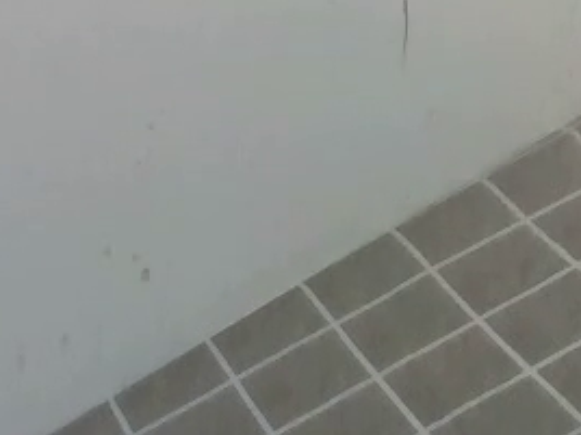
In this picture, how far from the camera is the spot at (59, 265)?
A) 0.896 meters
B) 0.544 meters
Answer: B
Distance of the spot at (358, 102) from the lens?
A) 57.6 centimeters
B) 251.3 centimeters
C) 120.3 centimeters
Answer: A
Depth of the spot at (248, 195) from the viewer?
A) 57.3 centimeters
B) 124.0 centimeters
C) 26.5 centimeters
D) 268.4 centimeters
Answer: A
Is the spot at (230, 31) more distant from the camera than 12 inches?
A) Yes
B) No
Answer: A
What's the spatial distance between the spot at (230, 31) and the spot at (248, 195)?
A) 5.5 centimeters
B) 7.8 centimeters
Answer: B
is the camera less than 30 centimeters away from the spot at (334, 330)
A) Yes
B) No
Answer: B
